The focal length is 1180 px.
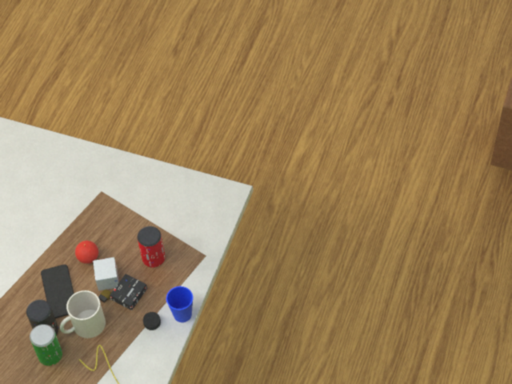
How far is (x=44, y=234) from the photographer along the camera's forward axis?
340.4 centimetres

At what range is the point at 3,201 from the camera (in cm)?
347.3

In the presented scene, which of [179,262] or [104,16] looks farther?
[104,16]

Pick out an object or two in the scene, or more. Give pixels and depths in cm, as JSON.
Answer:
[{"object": "cup", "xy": [180, 303], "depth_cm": 323.8}, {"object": "can", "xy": [151, 246], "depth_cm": 323.1}]

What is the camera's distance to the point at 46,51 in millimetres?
4667

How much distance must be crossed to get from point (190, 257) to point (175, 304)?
16.9 cm

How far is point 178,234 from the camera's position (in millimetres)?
3385

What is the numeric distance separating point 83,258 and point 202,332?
76.8cm

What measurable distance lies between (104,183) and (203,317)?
713 mm

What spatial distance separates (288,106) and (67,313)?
1526 millimetres

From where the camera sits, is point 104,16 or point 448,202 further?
point 104,16

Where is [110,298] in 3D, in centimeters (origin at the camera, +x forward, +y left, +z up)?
(326.3, 40.0, -29.2)

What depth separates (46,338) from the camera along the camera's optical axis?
3.08 meters

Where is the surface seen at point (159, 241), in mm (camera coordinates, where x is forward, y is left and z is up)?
(3238, 264, -135)

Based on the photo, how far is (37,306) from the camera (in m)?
3.13

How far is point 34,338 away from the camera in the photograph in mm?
3078

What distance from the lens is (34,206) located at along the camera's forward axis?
345.8 centimetres

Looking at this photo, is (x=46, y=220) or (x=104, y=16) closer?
(x=46, y=220)
